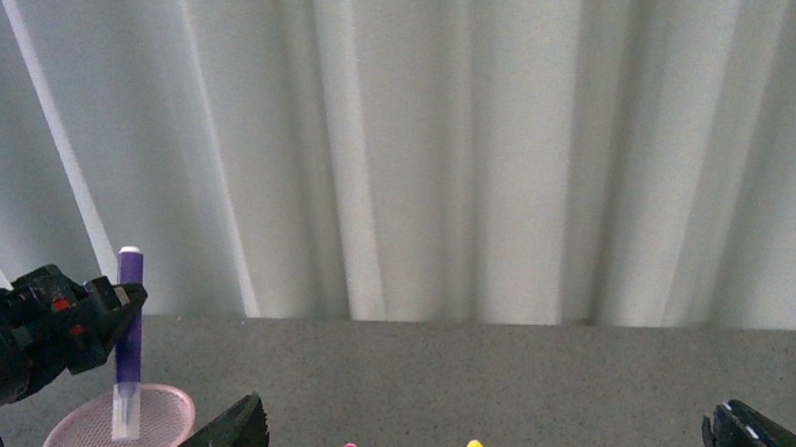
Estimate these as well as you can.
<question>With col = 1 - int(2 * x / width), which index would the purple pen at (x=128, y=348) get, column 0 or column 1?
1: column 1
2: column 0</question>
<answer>1</answer>
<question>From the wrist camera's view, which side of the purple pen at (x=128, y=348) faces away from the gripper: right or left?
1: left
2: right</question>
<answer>1</answer>
